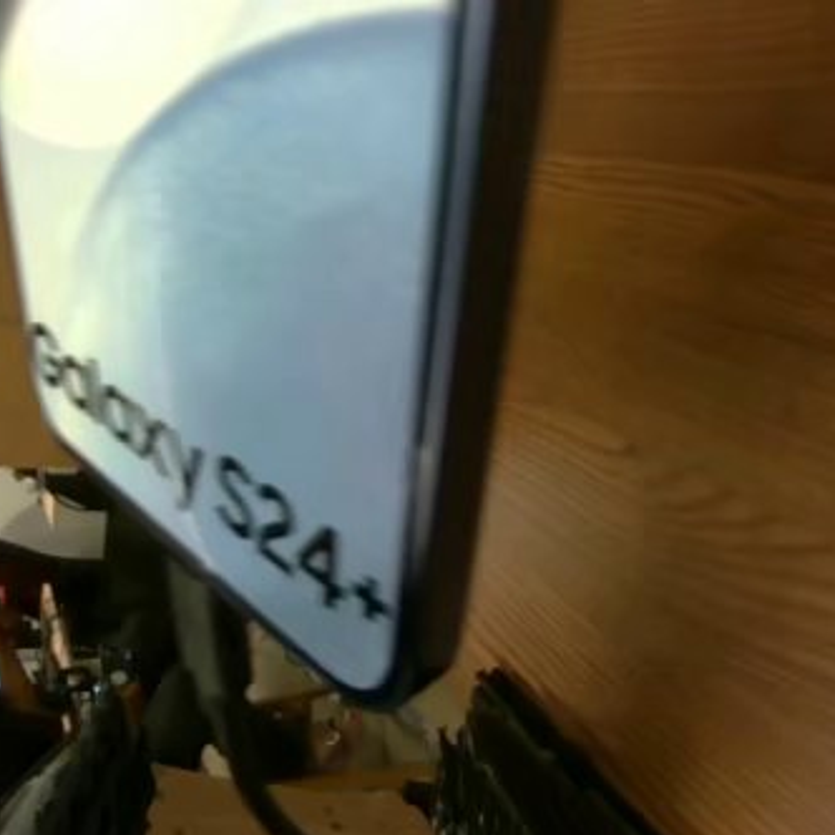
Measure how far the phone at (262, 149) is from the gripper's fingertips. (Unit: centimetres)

6.6

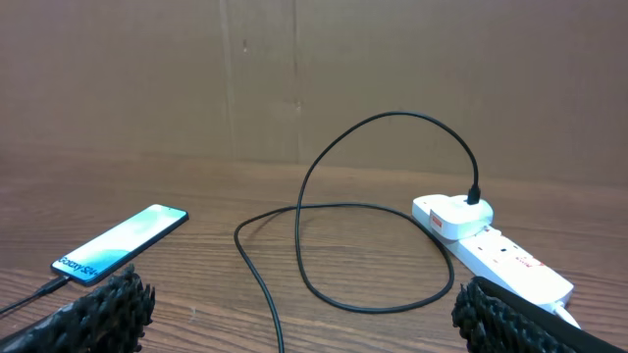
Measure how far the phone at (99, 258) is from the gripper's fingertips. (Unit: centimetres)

39.4

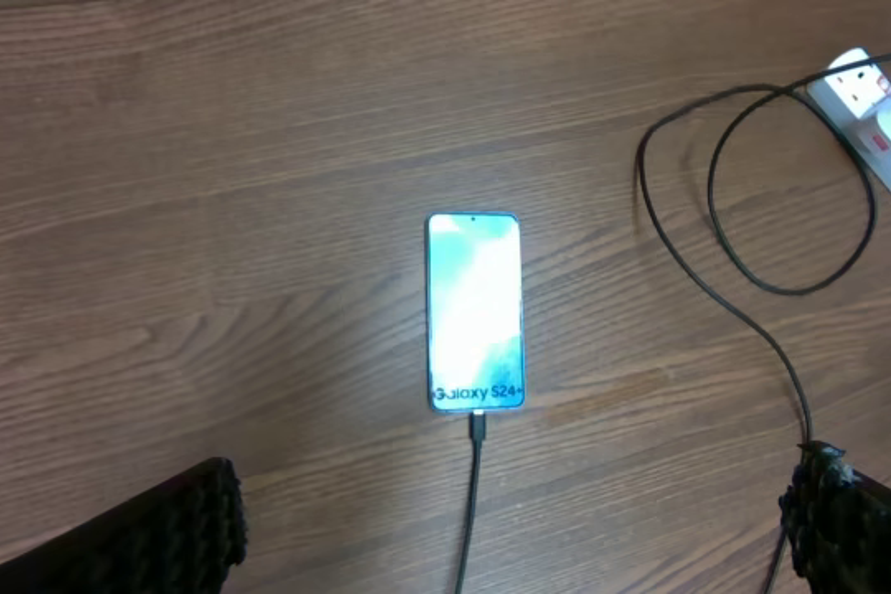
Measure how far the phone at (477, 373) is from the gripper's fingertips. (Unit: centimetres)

33.0

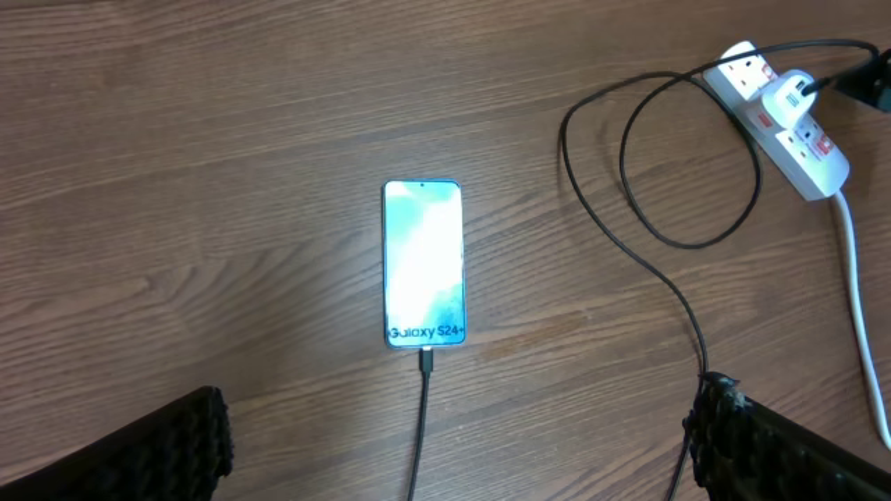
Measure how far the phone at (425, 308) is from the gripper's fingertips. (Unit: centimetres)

33.0

